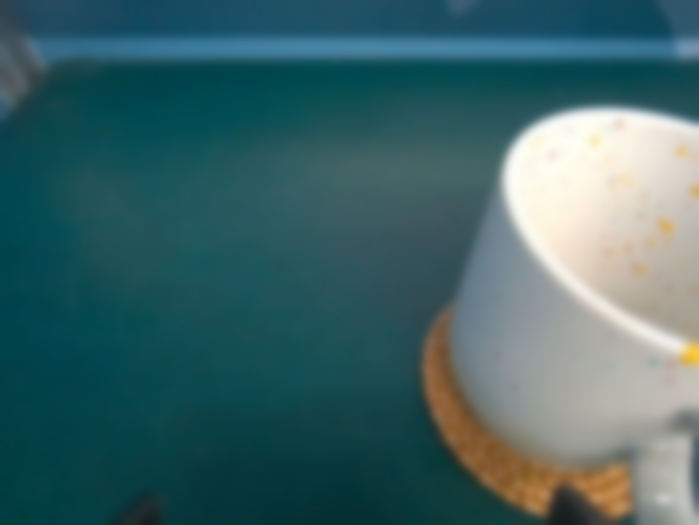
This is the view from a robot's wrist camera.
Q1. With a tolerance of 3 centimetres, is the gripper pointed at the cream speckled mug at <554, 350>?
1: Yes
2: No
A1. 2

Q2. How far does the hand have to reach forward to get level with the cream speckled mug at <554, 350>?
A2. 1.7 centimetres

